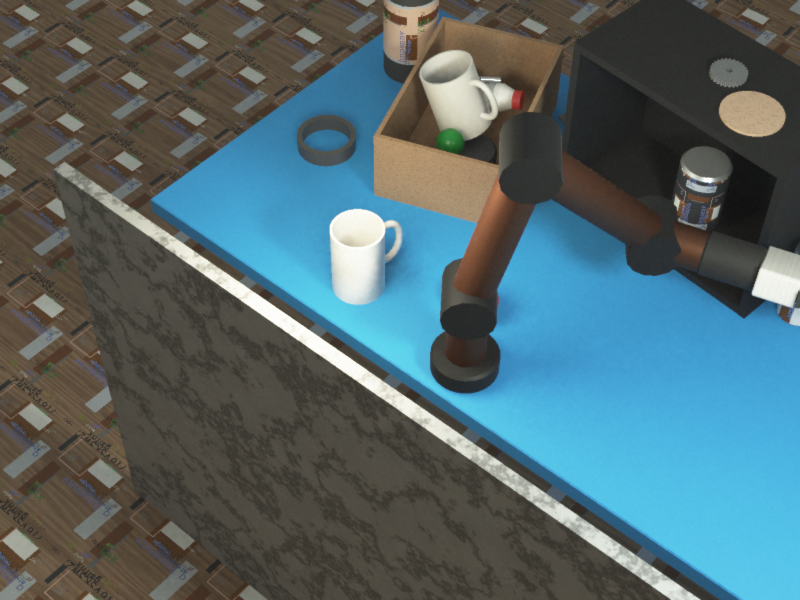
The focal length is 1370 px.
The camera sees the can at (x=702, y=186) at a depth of 1.9 m.
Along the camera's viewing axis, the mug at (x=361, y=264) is 1.9 m out.
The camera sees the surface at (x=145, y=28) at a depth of 3.4 m.
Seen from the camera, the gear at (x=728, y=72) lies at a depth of 1.8 m.
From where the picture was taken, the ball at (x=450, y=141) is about 2.1 m away.
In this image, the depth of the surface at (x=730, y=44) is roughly 1.9 m.
